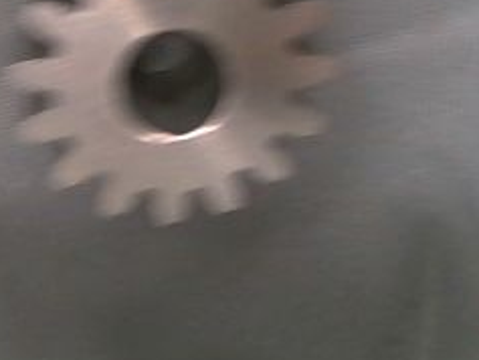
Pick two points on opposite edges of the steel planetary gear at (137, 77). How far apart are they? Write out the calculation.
Actual span ≈ 3.4 cm
Opposite edges: (36, 94), (301, 50)
Apparent span = √((301 − 36)² + (94 − 50)²) = 269 px
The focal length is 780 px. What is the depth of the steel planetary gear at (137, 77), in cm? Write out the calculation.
Distance = focal length × actual span / apparent span = 780 × 3.4 / 269 = 9.9 cm
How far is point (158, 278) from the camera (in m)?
0.139
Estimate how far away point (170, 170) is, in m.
0.103
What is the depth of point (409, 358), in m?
0.151
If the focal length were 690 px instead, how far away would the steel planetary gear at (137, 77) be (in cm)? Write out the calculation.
Distance = focal length × actual span / apparent span = 690 × 3.4 / 269 = 8.7 cm
